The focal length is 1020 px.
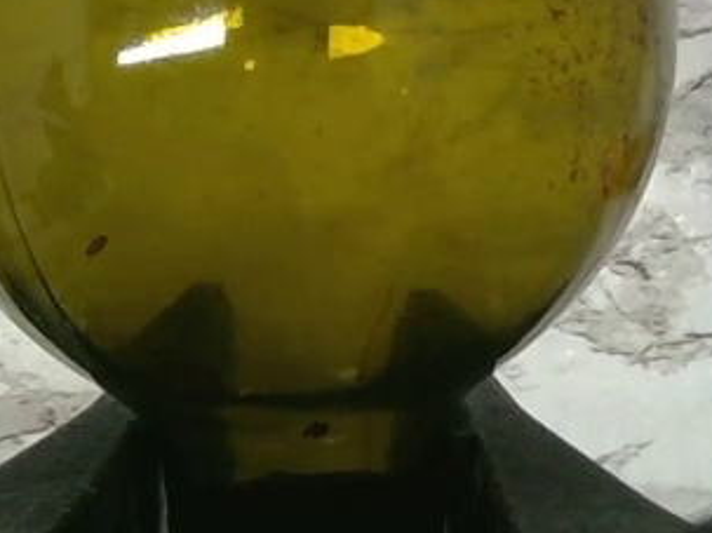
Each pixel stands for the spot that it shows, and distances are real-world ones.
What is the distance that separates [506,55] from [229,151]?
25mm

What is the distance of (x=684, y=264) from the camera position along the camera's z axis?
0.912ft

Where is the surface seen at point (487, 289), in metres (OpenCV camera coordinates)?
(0.012, 0.002, 0.093)

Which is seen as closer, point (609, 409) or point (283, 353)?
point (283, 353)

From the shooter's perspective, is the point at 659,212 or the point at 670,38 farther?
the point at 659,212

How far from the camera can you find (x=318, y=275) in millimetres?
88

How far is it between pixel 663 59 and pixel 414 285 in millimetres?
36

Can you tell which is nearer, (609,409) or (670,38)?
(670,38)

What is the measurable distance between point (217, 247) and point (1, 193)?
0.068 ft

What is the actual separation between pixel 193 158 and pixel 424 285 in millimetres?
23

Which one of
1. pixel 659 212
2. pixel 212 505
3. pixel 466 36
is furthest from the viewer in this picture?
pixel 659 212

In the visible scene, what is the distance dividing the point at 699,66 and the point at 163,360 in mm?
208

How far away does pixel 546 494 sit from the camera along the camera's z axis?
86 millimetres

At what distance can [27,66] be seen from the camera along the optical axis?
0.277ft

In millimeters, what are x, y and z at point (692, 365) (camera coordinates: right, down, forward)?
(94, 27, 286)

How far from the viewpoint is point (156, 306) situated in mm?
91

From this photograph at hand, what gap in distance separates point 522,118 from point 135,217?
34mm

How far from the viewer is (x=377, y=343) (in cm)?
9.3

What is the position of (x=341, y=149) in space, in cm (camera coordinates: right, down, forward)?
(-0.1, -1.0, 8.3)

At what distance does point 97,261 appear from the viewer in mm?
89

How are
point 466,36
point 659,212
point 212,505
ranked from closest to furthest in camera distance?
point 466,36 → point 212,505 → point 659,212

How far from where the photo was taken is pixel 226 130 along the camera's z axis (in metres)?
0.082

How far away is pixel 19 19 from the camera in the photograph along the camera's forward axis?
3.28 inches
